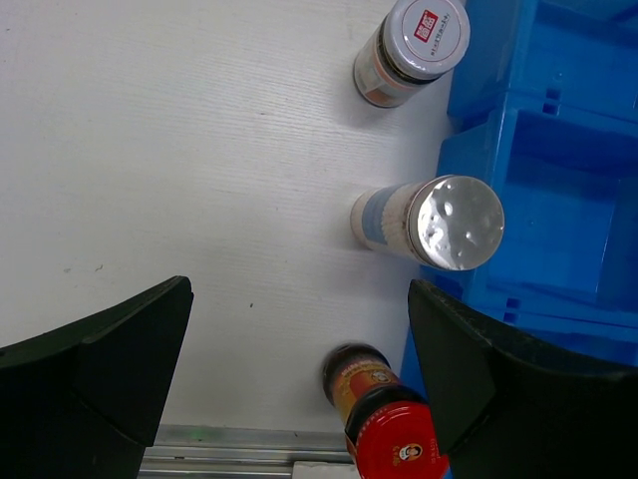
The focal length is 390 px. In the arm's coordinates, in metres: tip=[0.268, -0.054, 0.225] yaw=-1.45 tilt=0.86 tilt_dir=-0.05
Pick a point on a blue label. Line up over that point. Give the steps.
Blue label: at (373, 212)
Where the gripper would land: (261, 252)
Gap right in the image ≈ 0.083 m
Gap up in the image ≈ 0.035 m
Image right, in the arm's axes = (cos(yaw), sin(yaw)) = (cos(-1.45), sin(-1.45)) = (0.121, -0.993)
Image up, in the arm's axes = (-sin(yaw), cos(yaw)) = (0.993, 0.121)
Move = gap right · image right + gap up · image up = 0.083 · (0.121, -0.993) + 0.035 · (0.993, 0.121) = (0.045, -0.078) m
Goal = tip + move = (0.268, -0.054) + (0.045, -0.078) = (0.313, -0.132) m
Distance to move = √(0.045² + (-0.078)²) = 0.090 m
Lined up before moving (within 0.02 m)? 0.090 ≥ 0.02, so no
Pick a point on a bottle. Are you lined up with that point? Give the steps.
Bottle: at (420, 42)
Where the gripper would land: (261, 252)
Gap right in the image ≈ 0.104 m
Gap up in the image ≈ 0.154 m
Image right, in the arm's axes = (cos(yaw), sin(yaw)) = (cos(-1.45), sin(-1.45)) = (0.121, -0.993)
Image up, in the arm's axes = (-sin(yaw), cos(yaw)) = (0.993, 0.121)
Move = gap right · image right + gap up · image up = 0.104 · (0.121, -0.993) + 0.154 · (0.993, 0.121) = (0.166, -0.085) m
Goal = tip + move = (0.268, -0.054) + (0.166, -0.085) = (0.434, -0.139) m
Distance to move = √(0.166² + (-0.085)²) = 0.186 m
Lined up (within 0.02 m)? 0.186 ≥ 0.02, so no
